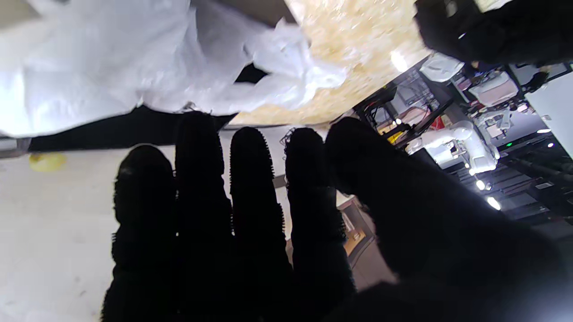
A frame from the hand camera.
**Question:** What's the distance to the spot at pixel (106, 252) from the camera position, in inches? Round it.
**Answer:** 13 in.

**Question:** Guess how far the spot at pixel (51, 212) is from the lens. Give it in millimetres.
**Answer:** 314 mm.

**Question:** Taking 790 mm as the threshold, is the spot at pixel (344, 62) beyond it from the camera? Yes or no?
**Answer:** No.

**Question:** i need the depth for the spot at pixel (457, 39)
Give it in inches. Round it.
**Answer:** 8 in.

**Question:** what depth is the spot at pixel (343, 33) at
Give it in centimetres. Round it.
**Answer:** 44 cm.

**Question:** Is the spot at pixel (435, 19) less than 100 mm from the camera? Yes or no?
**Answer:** No.

